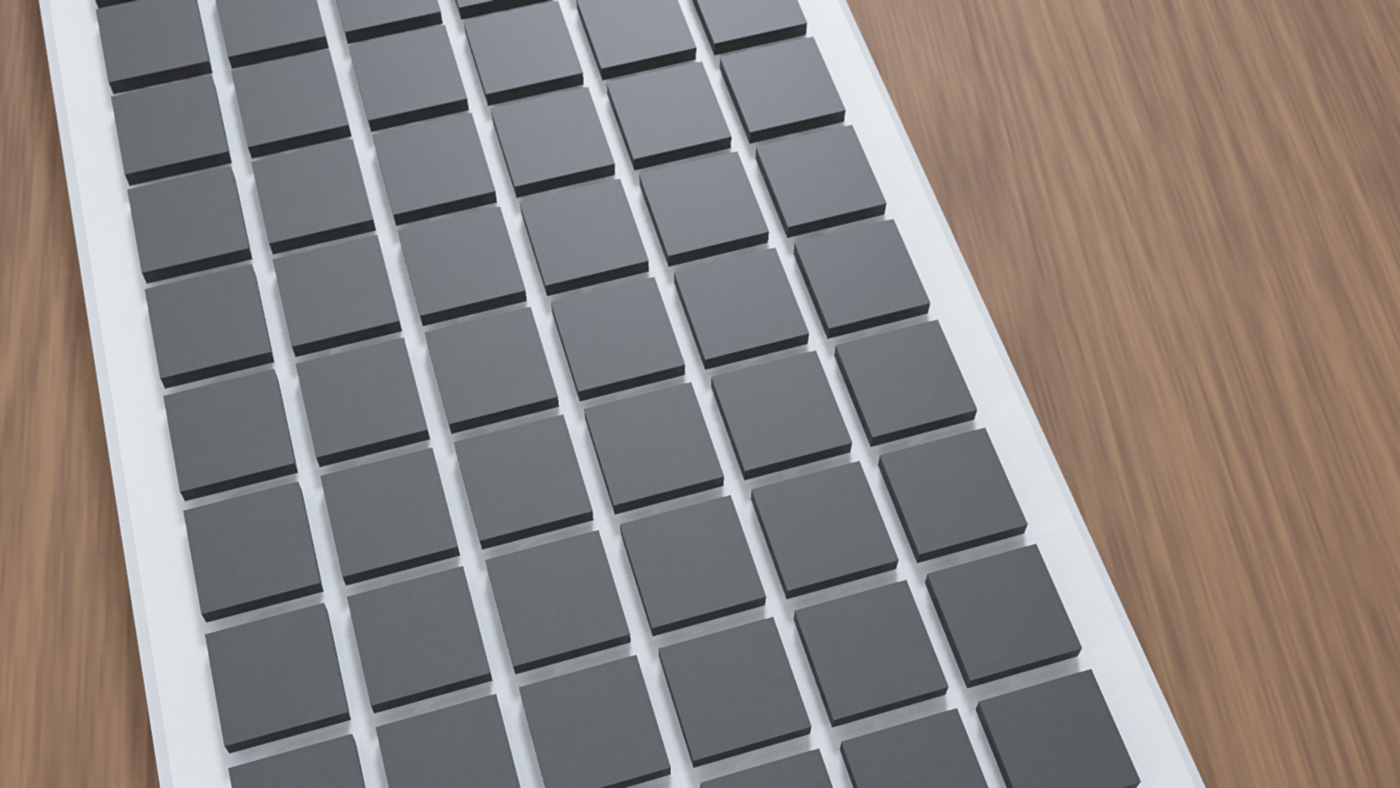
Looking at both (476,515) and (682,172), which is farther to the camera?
(682,172)

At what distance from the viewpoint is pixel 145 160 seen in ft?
0.889

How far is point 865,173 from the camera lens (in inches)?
10.70

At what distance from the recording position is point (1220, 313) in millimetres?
280

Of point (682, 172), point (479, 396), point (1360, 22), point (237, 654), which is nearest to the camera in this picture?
point (237, 654)

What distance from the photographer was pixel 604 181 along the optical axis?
274 mm

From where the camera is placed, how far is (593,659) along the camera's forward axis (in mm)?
234

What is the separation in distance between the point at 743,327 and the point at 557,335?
28 millimetres

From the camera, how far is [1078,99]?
0.990 ft

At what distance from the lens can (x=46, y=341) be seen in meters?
0.274

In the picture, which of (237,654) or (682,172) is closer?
(237,654)

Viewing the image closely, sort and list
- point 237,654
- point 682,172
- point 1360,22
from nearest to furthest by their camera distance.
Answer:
point 237,654 → point 682,172 → point 1360,22

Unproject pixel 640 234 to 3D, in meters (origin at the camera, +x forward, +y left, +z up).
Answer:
(0.269, 0.009, 0.024)

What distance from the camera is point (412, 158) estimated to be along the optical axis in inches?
10.71

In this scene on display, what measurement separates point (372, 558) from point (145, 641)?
32 mm

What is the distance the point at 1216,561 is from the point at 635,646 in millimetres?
88

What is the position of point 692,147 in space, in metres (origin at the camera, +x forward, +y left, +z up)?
(0.275, 0.001, 0.039)

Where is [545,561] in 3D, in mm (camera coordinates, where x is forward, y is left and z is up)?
(238, 21, -23)

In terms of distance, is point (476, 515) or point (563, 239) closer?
point (476, 515)

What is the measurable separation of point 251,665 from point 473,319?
2.42 inches

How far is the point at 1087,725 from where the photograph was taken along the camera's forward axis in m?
0.228

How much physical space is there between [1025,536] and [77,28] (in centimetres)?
17.3

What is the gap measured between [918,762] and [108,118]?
0.530 feet
